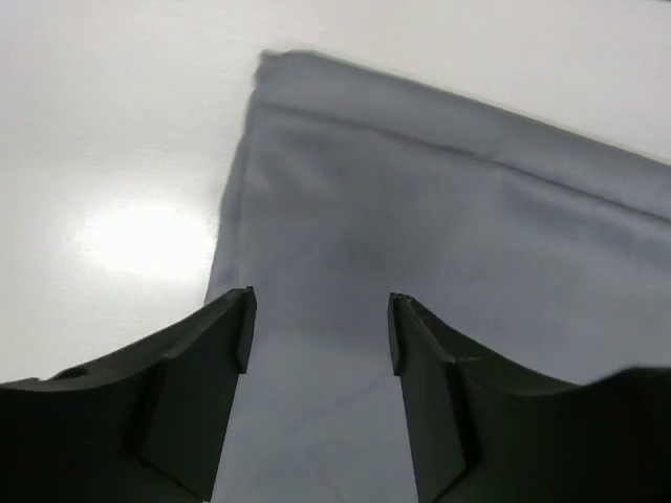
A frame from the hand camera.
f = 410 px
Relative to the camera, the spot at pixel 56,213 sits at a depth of 0.24 meters.
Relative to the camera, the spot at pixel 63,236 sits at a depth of 0.24 meters.
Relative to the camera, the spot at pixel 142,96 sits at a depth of 0.24 meters.
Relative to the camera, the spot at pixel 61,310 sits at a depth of 0.24 meters.
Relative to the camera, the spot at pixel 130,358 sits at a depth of 0.08 meters.
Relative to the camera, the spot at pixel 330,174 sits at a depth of 0.25 meters.
